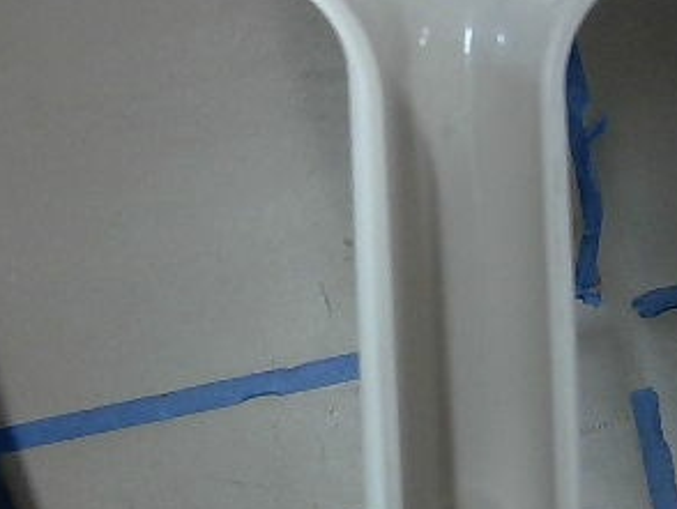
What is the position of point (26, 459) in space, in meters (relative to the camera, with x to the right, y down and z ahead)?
(-0.115, 0.076, 0.404)

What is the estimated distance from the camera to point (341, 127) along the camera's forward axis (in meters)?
0.362

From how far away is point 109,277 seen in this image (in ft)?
1.256

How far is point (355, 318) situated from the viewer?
37.5 centimetres

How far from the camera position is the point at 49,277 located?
0.385 m

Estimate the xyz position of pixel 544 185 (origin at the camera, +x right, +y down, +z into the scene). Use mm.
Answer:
(29, -10, 150)

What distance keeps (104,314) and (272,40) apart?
0.115 meters

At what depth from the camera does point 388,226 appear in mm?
152

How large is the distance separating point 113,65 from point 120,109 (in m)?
0.015

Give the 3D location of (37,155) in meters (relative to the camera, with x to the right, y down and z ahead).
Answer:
(-0.104, -0.035, 0.375)

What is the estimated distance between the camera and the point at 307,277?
374 mm

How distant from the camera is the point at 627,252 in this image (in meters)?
0.358

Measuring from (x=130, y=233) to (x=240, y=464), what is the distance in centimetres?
9.3

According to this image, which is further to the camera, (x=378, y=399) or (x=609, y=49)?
(x=609, y=49)

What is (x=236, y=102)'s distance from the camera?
0.362m

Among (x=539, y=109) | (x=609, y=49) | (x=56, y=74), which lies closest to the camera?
(x=539, y=109)

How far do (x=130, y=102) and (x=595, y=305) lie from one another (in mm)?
173

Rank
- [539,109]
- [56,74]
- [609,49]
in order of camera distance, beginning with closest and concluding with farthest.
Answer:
[539,109] → [609,49] → [56,74]

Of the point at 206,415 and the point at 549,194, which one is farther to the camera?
the point at 206,415

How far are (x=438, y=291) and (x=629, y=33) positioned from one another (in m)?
0.218

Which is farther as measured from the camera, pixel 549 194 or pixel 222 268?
pixel 222 268

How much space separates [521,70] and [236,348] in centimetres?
24.8

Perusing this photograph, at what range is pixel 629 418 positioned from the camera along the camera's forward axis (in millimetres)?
372
